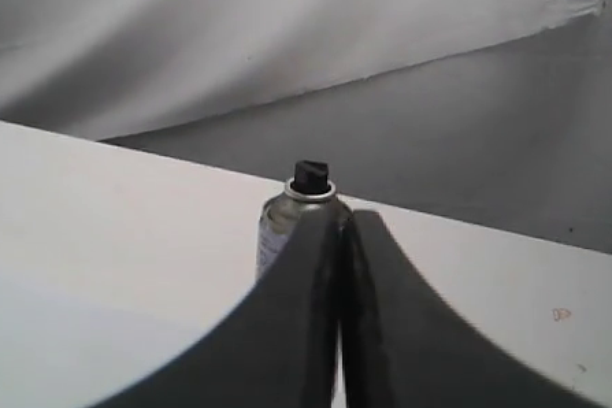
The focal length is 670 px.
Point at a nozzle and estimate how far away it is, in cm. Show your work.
Pixel: (310, 174)
Edge pixels: (310, 160), (310, 195)
Size in the image = 195 - 160 = 35 px
True size: about 2.1 cm
Depth = focal length * true size / size in the image = 670 * 2.1 / 35 = 40.2 cm
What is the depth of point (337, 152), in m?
1.05
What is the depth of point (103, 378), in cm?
44.3
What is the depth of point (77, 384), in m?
0.44
